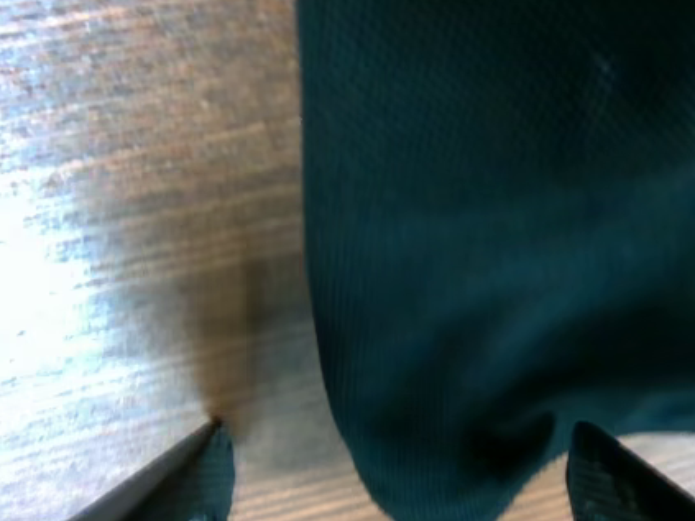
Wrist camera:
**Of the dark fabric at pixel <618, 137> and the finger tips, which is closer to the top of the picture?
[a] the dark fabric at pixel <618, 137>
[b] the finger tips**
[a]

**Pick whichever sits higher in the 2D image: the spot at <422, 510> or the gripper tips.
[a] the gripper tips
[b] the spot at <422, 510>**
[a]

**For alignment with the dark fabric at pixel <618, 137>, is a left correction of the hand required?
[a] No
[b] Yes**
[a]

